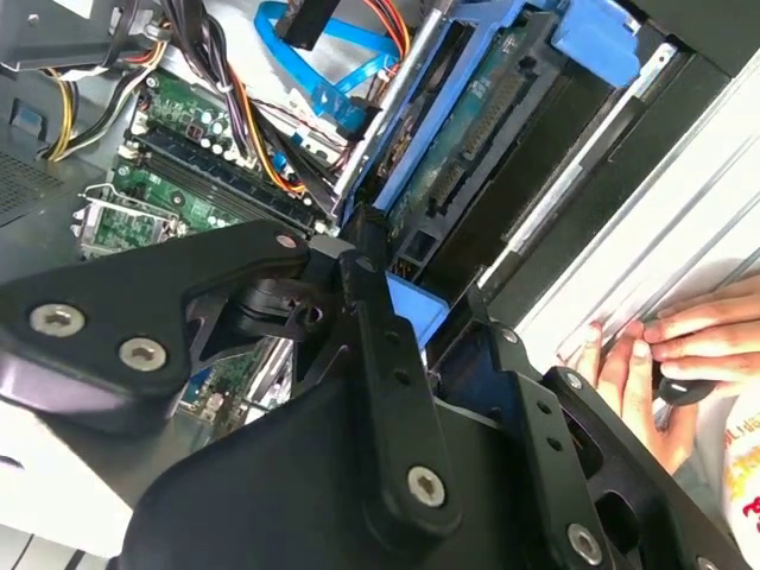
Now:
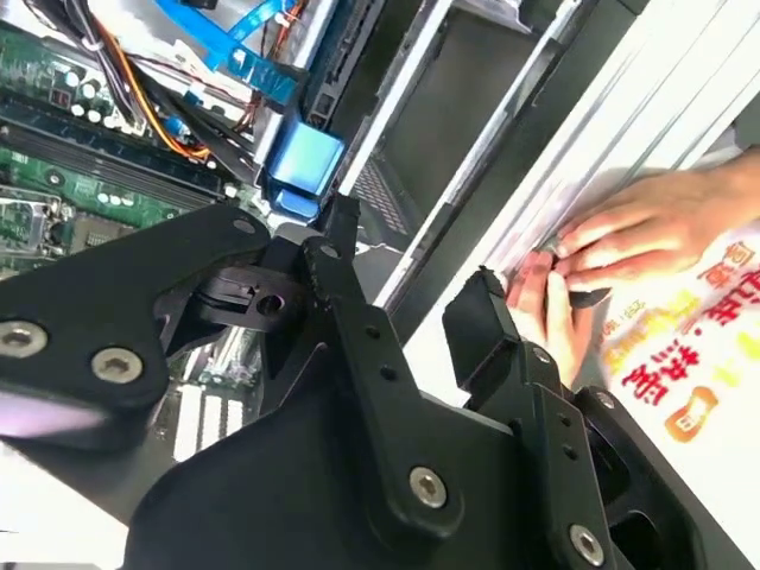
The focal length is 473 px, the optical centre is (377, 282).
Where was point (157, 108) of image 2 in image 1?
[268, 147]
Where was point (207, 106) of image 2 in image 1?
[312, 150]
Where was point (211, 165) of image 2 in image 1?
[307, 202]
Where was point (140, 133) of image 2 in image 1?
[251, 167]
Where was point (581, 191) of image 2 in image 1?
[685, 275]
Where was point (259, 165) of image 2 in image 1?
[338, 196]
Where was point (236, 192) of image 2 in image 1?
[325, 229]
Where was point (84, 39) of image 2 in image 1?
[218, 83]
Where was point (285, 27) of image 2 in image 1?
[385, 82]
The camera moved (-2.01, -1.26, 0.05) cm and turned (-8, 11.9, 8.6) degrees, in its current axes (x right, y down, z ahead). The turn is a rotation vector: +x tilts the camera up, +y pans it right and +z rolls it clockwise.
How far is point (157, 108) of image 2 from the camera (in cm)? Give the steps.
Match in image 1: (268, 147)
Lens distortion: small
Corrected for the turn = (268, 147) rotated by (8, -11.9, -8.6) degrees = (121, 86)
Parallax in x = 121 - 157 = -36 px
Pixels from centre = 121 - 377 = -256 px
Depth = (focal length × move right - pixels from centre × move ahead) / parallax = (473 × (-2.01) - (-256) × 0.05) / (-36) = (-950.73 - (-12.8)) / (-36) = -937.93 / (-36) = 26.1 cm
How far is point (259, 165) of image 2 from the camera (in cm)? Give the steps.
Match in image 1: (338, 196)
Lens distortion: small
Corrected for the turn = (338, 196) rotated by (8, -11.9, -8.6) degrees = (214, 135)
Parallax in x = 214 - 259 = -45 px
Pixels from centre = 214 - 377 = -163 px
Depth = (focal length × move right - pixels from centre × move ahead) / parallax = (473 × (-2.01) - (-163) × 0.05) / (-45) = (-950.73 - (-8.15)) / (-45) = -942.58 / (-45) = 20.9 cm
